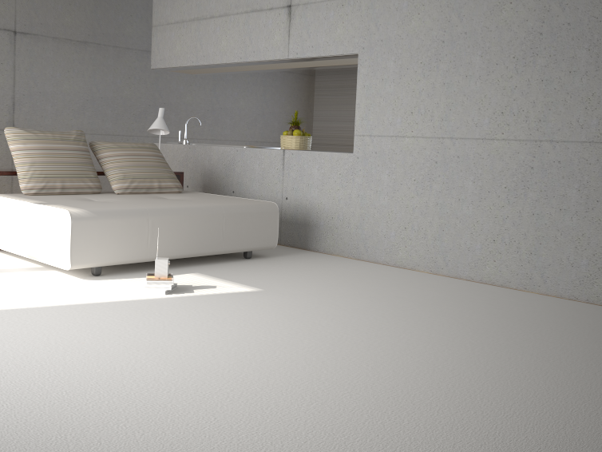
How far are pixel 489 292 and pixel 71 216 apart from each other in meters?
3.20

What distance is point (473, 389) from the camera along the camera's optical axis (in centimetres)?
326

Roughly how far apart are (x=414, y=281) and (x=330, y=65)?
9.88ft

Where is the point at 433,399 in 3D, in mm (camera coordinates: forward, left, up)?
(3102, -573, -748)

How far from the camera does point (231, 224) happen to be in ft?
20.4

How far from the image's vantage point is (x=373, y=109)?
6.57 m

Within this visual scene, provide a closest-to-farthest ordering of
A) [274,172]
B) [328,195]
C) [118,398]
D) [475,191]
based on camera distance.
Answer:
1. [118,398]
2. [475,191]
3. [328,195]
4. [274,172]

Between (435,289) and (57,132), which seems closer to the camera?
(435,289)

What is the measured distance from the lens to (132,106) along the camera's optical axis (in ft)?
32.5

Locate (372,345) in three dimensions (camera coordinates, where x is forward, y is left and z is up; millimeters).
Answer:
(3892, -389, -648)

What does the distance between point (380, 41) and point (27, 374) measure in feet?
14.8

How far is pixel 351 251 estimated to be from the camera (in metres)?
6.85

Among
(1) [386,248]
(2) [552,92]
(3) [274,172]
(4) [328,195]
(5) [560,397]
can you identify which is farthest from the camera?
(3) [274,172]

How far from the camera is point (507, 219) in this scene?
18.7 ft

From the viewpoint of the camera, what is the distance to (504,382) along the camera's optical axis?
3387 mm

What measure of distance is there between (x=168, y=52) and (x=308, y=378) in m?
6.37

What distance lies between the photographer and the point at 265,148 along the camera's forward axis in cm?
760

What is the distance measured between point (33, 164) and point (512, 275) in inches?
166

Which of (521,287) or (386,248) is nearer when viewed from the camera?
(521,287)

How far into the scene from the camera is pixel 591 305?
522 cm

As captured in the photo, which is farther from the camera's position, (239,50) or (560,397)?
(239,50)

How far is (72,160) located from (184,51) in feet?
8.58

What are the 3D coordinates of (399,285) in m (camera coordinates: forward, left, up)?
(5.62, -0.78, -0.47)
